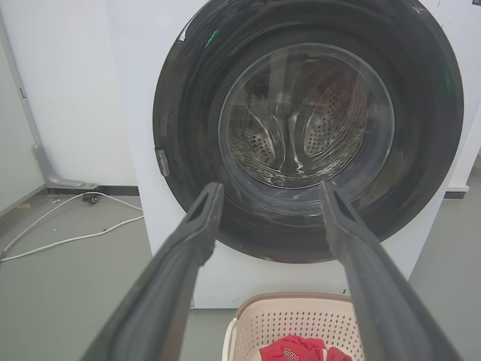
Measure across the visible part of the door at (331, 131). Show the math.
Physical span ≈ 48.8 cm
Endpoints: (153, 131), (460, 131)
Apparent span = 460 - 153 = 307 px
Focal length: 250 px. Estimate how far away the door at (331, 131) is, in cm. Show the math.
Depth = focal length * physical span / apparent span = 250 * 48.8 / 307 = 39.7 cm
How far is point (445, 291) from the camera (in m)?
0.737
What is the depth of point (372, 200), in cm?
46.6
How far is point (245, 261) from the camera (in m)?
0.549
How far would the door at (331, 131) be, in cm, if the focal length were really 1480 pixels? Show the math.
Depth = focal length * physical span / apparent span = 1480 * 48.8 / 307 = 235.3 cm
